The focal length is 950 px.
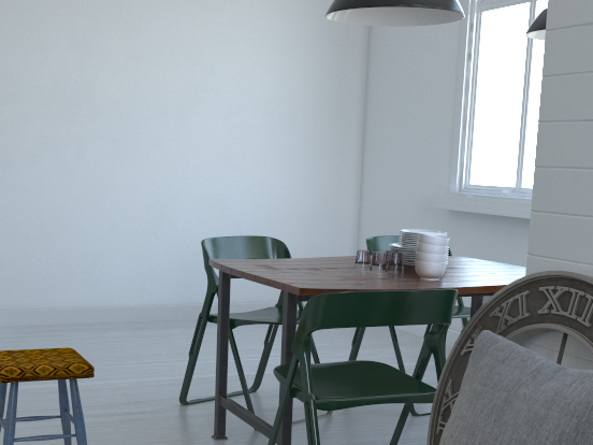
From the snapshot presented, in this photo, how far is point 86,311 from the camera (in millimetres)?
7978

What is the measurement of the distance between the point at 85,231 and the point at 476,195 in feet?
10.5

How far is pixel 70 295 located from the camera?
26.0ft

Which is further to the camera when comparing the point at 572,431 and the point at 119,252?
the point at 119,252

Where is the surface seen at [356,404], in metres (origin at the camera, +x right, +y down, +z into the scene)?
(0.23, 0.70, 3.65)

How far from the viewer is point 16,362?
3964 mm

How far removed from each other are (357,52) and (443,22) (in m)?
4.11

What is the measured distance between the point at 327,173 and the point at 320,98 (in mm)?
682

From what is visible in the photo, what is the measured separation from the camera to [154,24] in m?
8.08

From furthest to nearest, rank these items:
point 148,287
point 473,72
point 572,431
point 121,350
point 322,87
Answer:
1. point 322,87
2. point 148,287
3. point 473,72
4. point 121,350
5. point 572,431

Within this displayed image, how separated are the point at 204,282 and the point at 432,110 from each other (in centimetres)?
243

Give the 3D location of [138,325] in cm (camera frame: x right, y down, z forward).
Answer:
(-135, 87, 800)

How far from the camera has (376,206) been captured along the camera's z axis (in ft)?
28.9

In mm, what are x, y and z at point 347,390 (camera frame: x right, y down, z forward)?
(201, 664, 3757)

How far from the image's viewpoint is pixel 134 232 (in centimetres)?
815

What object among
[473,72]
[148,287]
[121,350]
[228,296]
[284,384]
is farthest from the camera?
[148,287]

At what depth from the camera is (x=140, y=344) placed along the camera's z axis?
7201 mm

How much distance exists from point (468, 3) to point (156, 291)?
11.3 feet

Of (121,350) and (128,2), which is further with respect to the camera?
(128,2)

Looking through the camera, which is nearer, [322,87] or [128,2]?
[128,2]

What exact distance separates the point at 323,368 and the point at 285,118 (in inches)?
192

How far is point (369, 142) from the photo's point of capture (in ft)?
29.4

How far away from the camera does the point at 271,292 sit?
28.7 feet
